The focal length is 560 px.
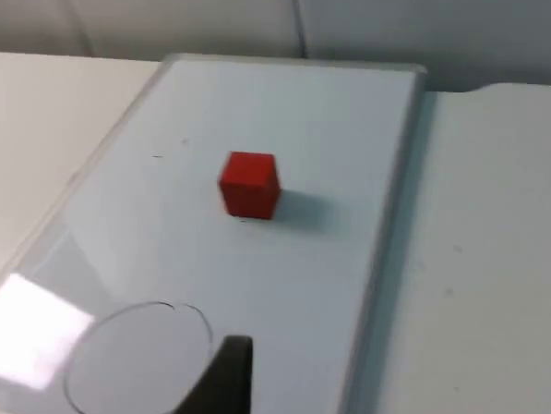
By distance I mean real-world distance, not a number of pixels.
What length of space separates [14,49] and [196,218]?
2.215 feet

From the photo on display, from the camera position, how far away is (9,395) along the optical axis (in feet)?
1.641

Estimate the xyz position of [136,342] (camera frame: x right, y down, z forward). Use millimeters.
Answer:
(-128, 125, 517)

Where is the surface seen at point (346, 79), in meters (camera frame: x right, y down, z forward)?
(0.095, -0.171, 0.761)

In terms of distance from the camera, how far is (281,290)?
0.531 metres

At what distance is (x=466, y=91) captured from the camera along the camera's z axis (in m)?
0.783

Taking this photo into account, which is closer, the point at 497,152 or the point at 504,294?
the point at 504,294

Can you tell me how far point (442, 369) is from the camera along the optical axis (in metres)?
0.457

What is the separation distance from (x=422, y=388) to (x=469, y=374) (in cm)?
3.9

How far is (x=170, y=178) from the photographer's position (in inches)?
26.52

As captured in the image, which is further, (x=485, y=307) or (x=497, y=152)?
(x=497, y=152)

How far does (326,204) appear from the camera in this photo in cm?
60.0

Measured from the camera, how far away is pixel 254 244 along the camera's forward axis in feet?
1.892

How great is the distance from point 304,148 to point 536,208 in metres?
0.260

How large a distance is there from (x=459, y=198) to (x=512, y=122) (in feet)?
0.457

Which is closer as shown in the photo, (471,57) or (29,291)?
(29,291)

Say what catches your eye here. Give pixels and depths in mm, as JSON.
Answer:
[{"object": "hand-drawn circle", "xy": [137, 363], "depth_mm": 501}]

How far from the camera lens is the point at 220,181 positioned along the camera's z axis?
0.577 metres
